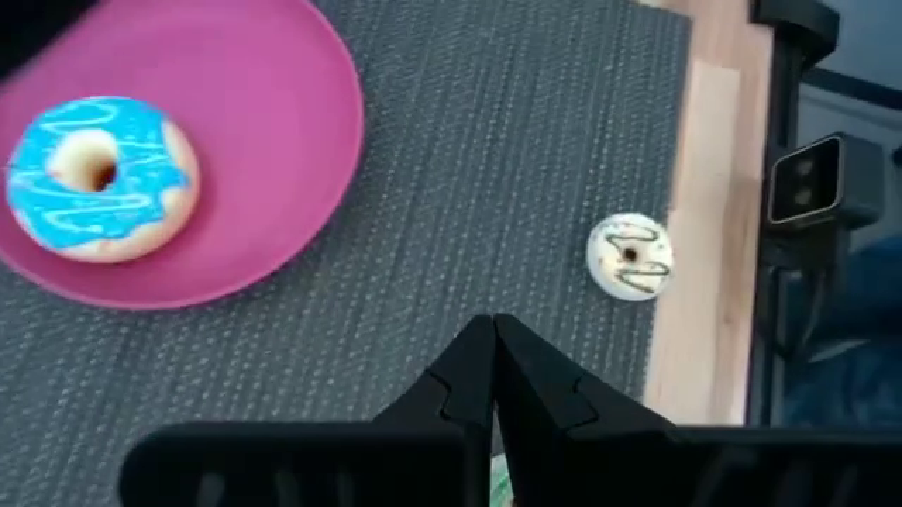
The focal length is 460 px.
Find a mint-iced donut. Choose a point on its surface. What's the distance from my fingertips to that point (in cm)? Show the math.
Where the fingertips would meet: pixel (496, 338), depth ~ 11.0 cm
Mint-iced donut: pixel (102, 175), depth ~ 22.4 cm
Ahead = object depth - fingertip depth = 22.4 - 11.0 = 11.4 cm
Right of the fingertips ~ -18.4 cm
Down from the fingertips ~ -6.0 cm
Straight-line distance = sqrt(ahead**2 + right**2 + down**2) = sqrt(11.4**2 + (-18.4)**2 + (-6.0)**2) = 22.5 cm
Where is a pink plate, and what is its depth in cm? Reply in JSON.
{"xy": [240, 64], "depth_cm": 26.4}
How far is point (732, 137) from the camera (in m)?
0.30
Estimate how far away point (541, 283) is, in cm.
26.1
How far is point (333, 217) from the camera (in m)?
0.26
